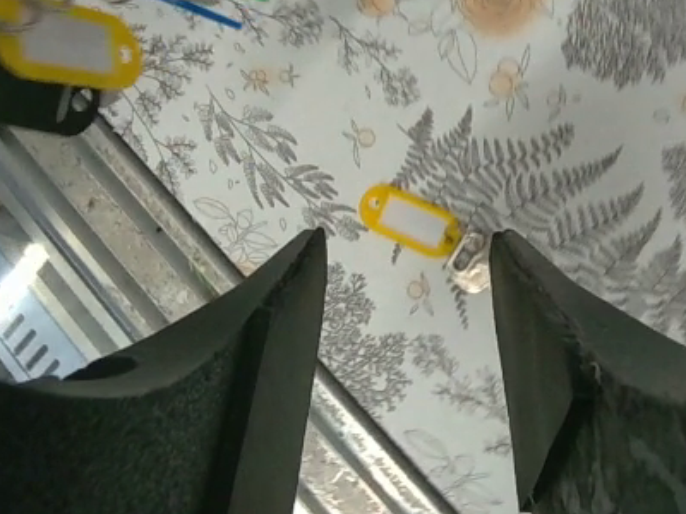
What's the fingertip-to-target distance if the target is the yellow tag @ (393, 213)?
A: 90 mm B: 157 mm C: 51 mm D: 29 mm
B
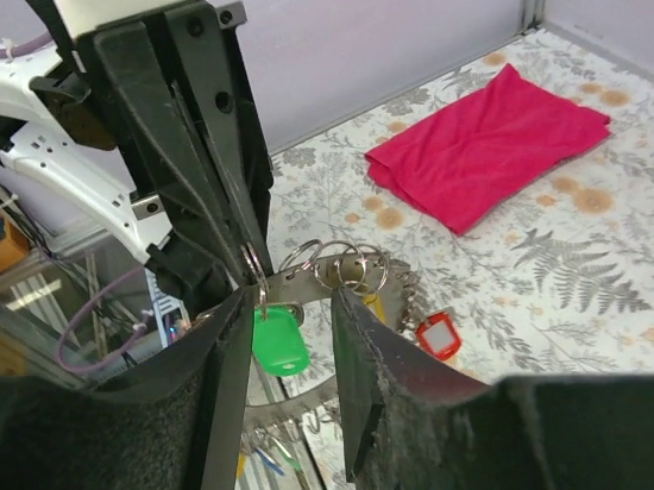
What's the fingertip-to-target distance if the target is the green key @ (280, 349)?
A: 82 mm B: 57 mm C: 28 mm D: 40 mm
B
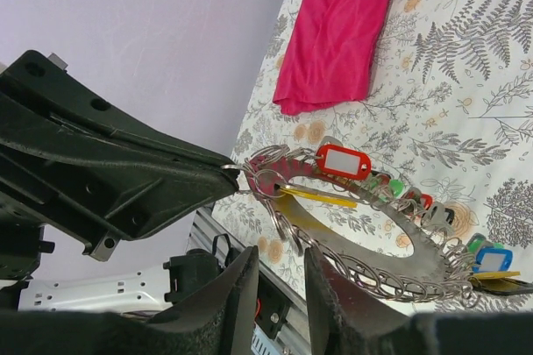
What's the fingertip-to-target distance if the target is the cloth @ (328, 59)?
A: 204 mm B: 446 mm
B
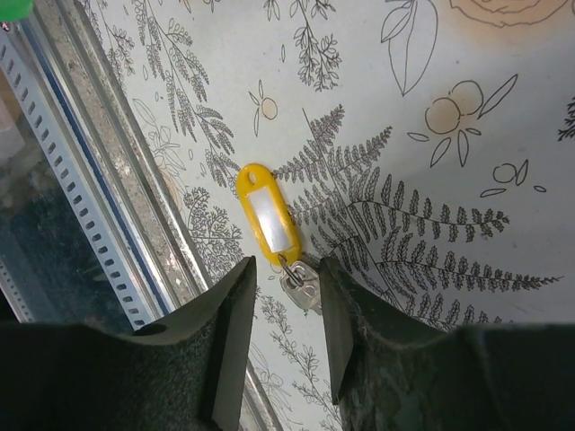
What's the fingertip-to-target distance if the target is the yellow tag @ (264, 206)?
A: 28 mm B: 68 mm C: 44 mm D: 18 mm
A
